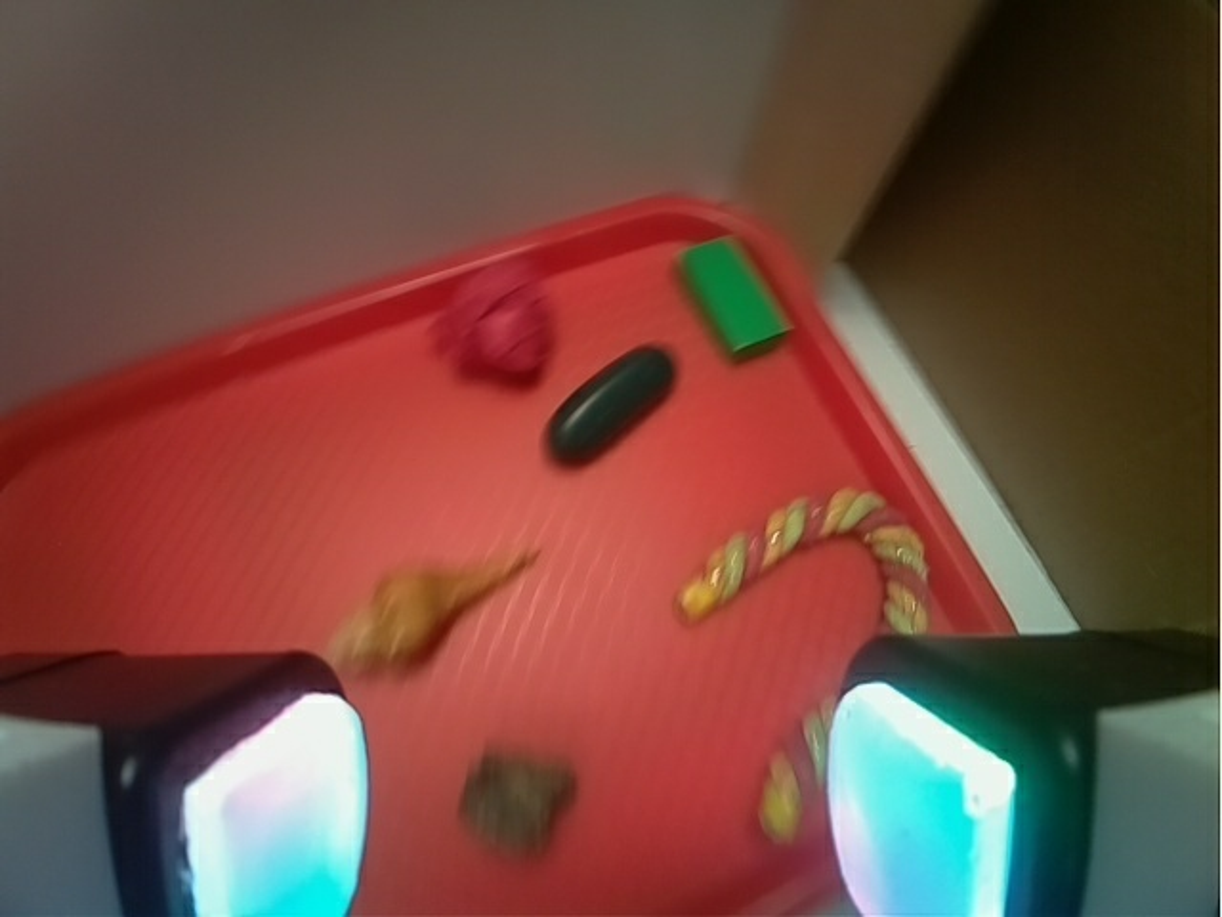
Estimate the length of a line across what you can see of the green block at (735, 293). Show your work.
Physical span: about 3.3 cm
Edges: (705, 312), (761, 278)
Span in the image = sqrt((761 - 705)^2 + (312 - 278)^2) = 66 px
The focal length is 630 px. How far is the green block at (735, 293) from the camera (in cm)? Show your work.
Depth = focal length * physical span / span in the image = 630 * 3.3 / 66 = 31.5 cm
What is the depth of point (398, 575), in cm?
23.5
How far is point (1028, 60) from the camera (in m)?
0.198
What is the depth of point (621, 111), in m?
0.268
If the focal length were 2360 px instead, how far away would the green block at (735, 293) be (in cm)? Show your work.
Depth = focal length * physical span / span in the image = 2360 * 3.3 / 66 = 118.0 cm
